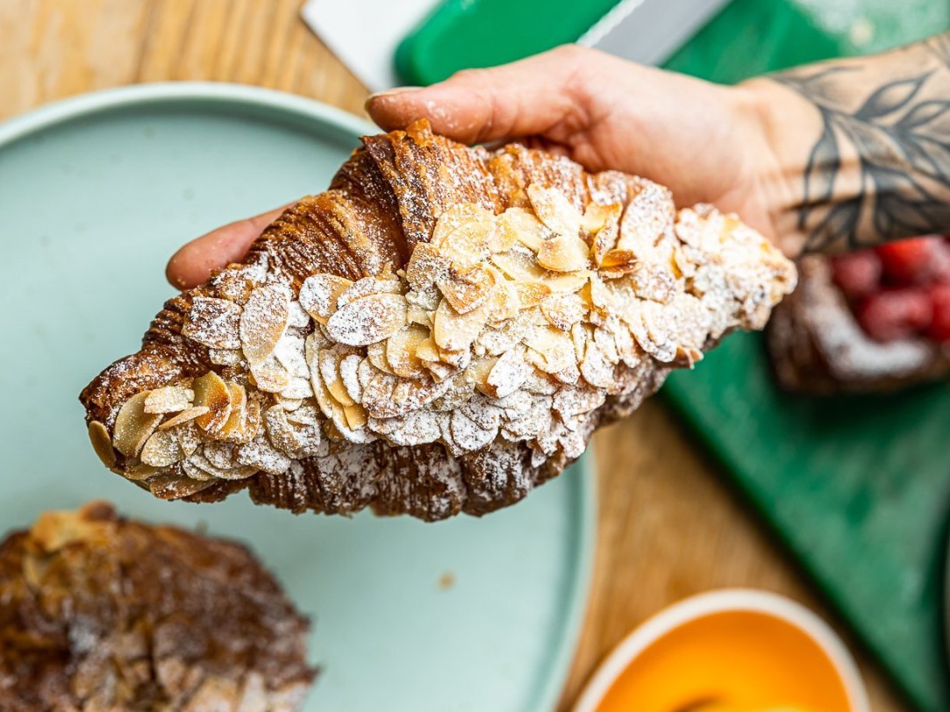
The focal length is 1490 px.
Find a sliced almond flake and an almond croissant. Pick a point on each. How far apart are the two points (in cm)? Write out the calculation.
Sliced almond flake: pixel (263, 322), depth: about 33.7 cm
Almond croissant: pixel (427, 332), depth: about 34.0 cm
Gap across the image: about 3.7 cm
Depth gap = 34.0 - 33.7 = 0.3 cm
Total distance = sqrt(gap across the image^2 + depth gap^2) = sqrt(3.7^2 + 0.3^2) = 3.7 cm
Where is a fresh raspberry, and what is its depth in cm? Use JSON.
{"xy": [895, 314], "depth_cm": 54.4}
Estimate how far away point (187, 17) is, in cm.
47.7
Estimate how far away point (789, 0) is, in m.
0.56
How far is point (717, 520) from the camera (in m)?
0.55
